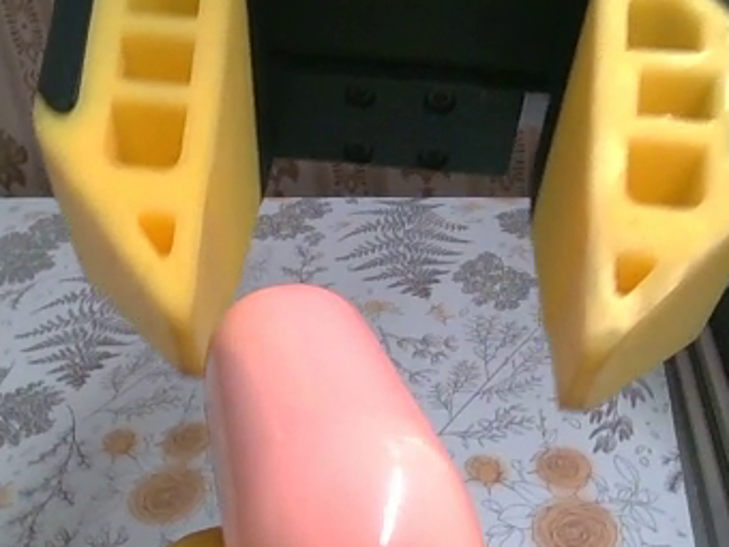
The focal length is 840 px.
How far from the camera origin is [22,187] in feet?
2.748

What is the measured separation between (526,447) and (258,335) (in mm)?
366

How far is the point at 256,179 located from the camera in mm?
153

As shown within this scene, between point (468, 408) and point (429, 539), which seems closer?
point (429, 539)

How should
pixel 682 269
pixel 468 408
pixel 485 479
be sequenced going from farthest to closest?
pixel 468 408 > pixel 485 479 > pixel 682 269

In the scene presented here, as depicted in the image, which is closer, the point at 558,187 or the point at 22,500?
the point at 558,187

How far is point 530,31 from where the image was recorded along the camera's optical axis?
15.5cm

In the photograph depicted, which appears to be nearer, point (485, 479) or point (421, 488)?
point (421, 488)

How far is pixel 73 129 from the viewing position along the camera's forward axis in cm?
11.2

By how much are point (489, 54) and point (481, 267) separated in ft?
1.433

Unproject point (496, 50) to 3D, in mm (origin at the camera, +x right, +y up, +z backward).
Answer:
(25, 42, -159)

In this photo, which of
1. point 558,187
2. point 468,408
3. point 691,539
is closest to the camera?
point 558,187

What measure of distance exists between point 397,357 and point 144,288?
411 millimetres

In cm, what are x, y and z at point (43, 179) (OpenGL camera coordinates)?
(-31.9, 9.4, -82.5)

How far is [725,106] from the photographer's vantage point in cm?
11.4

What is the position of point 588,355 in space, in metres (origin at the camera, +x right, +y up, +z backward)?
(0.028, -0.010, -0.104)

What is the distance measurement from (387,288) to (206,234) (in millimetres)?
471

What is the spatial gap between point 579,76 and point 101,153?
7.0 cm

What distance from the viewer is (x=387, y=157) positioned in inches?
7.04

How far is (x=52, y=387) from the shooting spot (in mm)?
515

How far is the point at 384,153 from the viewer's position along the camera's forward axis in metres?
0.178

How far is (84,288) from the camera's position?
2.030ft

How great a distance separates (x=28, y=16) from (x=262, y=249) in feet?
1.048
